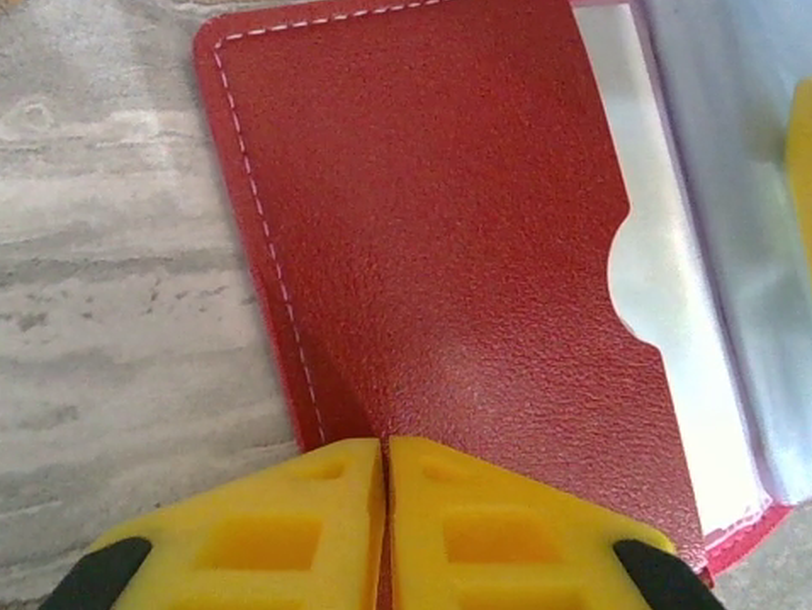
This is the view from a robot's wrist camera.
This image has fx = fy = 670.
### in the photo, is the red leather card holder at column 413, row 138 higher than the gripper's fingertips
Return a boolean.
True

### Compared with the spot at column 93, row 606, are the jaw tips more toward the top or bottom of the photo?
Top

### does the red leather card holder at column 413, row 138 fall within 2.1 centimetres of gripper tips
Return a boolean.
False

